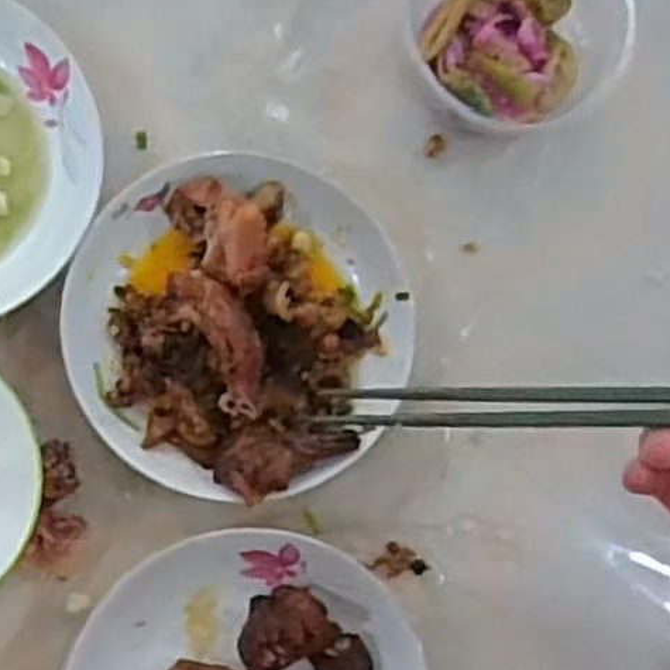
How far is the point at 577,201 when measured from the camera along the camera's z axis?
21.76 inches

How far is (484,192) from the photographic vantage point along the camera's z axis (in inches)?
21.38

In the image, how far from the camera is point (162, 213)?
1.619ft

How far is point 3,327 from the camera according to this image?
48.2cm

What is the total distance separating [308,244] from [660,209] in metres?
0.199

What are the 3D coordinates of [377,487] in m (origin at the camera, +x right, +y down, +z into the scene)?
(0.021, 0.077, 0.506)

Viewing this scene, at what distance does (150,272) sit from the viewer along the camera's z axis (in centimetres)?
49.7

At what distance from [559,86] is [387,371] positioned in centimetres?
17.7

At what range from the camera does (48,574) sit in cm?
46.9

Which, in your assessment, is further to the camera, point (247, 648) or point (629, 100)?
point (629, 100)

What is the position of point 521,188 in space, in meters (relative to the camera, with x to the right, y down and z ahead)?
(0.096, -0.076, 0.544)

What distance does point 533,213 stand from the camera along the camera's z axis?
54.5 centimetres

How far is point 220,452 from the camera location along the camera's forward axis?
1.557 feet

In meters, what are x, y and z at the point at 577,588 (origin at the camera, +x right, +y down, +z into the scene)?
(0.125, 0.132, 0.526)

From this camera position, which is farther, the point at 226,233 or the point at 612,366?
the point at 612,366

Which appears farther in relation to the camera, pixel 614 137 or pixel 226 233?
pixel 614 137

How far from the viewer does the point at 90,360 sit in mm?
475

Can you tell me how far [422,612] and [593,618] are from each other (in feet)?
0.300

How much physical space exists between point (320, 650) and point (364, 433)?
0.345ft

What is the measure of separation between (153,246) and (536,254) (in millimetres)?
199

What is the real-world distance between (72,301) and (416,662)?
23.7 centimetres
